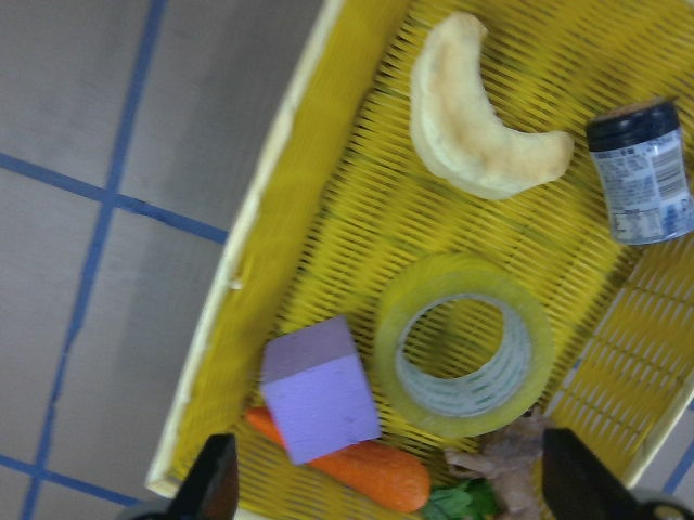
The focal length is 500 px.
**Camera distance of the tape at pixel (475, 403)?**
0.329 metres.

**How wide is the tape at pixel (475, 403), for grasping purposes?**
0.111 metres.

